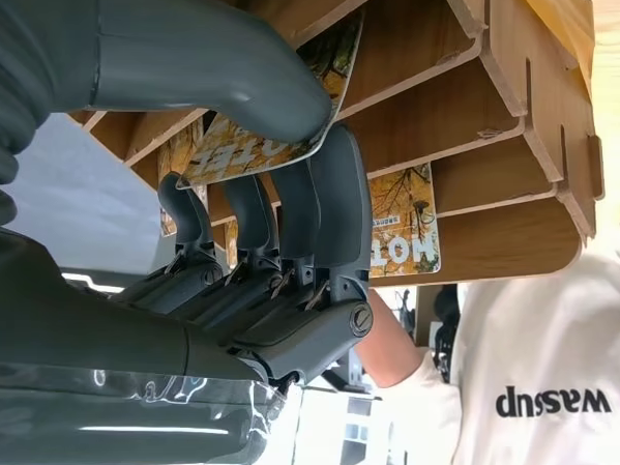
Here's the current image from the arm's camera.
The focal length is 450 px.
What's the distance from my viewpoint to the spot at x=370, y=33? (Unit: inches) Format: JSON -> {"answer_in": 5.8}
What's the distance from my viewpoint to the spot at x=383, y=245? (Unit: inches) Format: JSON -> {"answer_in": 7.1}
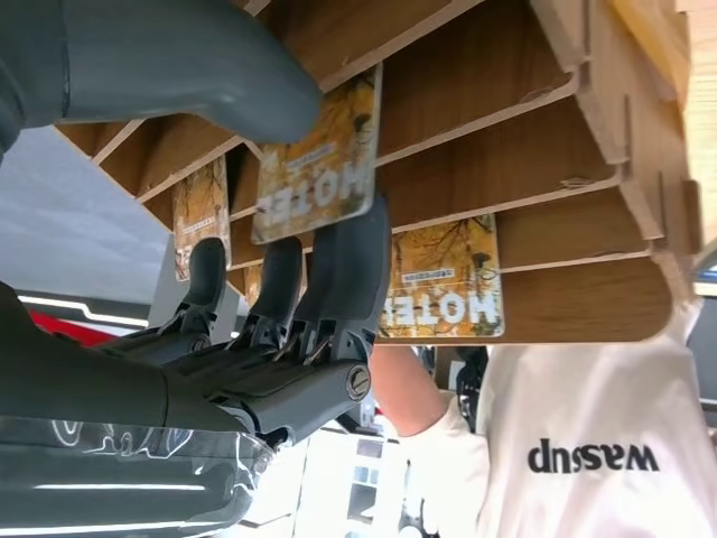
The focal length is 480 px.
What's the distance from my viewpoint to the spot at x=167, y=206? (Unit: inches) Format: JSON -> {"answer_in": 9.2}
What's the distance from my viewpoint to the spot at x=340, y=121? (Unit: inches) Format: JSON -> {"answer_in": 5.1}
